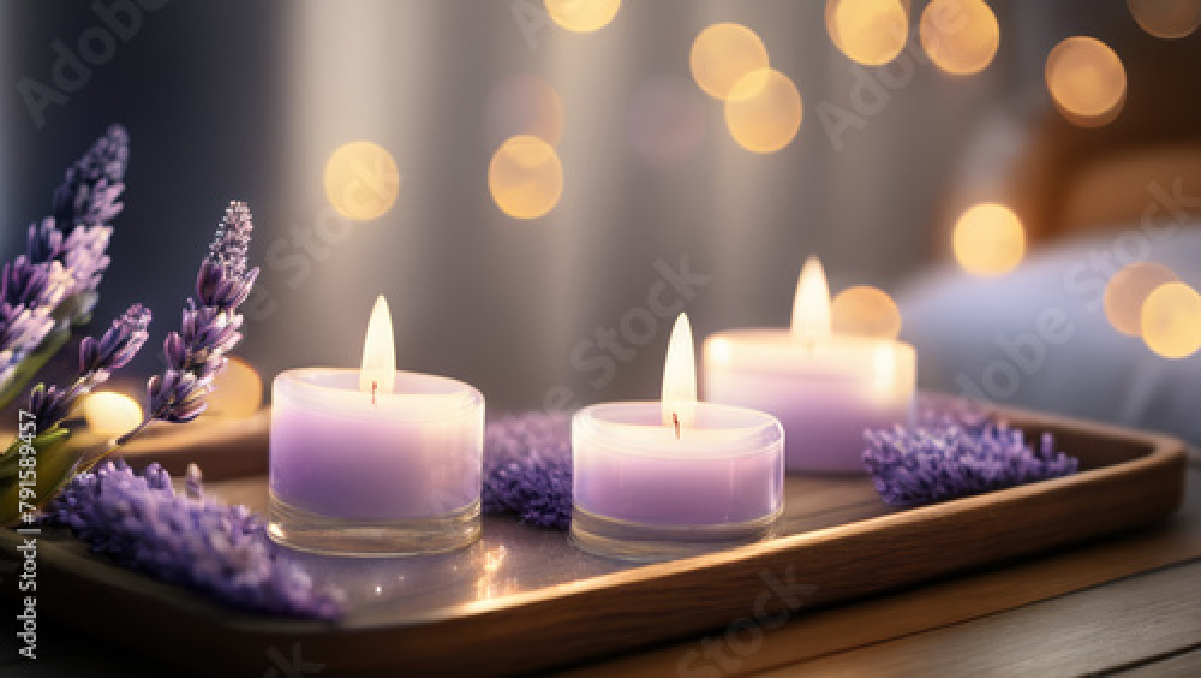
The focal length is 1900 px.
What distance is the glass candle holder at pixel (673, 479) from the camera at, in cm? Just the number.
52.4

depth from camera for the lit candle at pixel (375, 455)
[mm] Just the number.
514

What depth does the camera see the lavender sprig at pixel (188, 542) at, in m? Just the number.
0.460

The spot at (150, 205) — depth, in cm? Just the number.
62.1

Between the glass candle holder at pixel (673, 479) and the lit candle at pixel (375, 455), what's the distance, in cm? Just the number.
8.2

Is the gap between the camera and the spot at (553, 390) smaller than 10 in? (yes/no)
no

